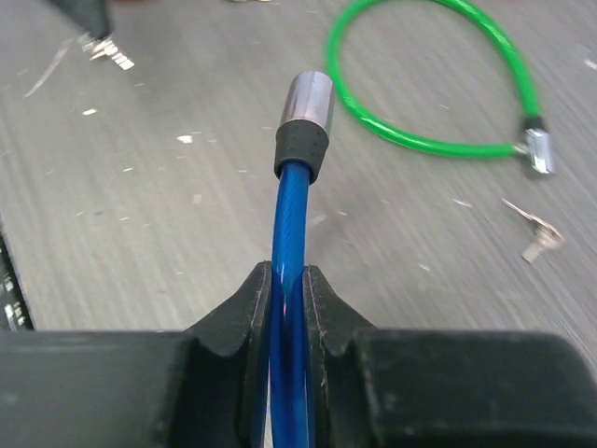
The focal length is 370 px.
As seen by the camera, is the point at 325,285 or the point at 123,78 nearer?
the point at 325,285

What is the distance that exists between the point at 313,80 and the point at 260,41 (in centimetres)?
28.8

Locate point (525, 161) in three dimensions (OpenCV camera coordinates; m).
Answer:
(0.222, -0.063, 0.347)

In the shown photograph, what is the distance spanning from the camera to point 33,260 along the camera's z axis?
33.6cm

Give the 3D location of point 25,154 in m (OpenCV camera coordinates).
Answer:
(-0.268, -0.074, 0.363)

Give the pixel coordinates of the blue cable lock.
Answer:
(290,234)

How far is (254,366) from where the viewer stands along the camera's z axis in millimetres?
75

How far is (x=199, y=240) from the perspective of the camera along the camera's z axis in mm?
337

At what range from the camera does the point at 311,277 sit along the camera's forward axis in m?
0.126

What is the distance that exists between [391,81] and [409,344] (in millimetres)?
386

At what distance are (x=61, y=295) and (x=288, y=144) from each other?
0.297 metres

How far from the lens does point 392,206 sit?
1.118 feet

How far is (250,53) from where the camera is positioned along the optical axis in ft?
1.265

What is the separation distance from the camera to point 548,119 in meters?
0.359

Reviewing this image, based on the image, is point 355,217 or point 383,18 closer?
point 355,217

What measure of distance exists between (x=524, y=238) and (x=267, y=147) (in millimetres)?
253

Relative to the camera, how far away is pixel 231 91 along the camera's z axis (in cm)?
37.5

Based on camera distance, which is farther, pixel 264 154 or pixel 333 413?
pixel 264 154
